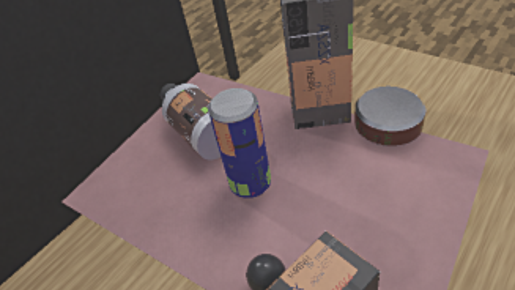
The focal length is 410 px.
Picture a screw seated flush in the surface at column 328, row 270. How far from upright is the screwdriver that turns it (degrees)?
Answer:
0
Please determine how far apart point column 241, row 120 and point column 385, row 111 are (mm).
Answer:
212
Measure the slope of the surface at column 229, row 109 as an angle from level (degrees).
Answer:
2
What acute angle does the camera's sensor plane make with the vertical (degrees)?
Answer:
46
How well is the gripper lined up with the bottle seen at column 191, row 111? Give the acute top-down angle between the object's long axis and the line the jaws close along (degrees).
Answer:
53
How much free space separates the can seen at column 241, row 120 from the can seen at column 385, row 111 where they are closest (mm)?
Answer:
131
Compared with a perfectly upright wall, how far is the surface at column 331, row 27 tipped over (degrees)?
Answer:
0
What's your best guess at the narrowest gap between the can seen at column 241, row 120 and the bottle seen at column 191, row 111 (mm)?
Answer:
36
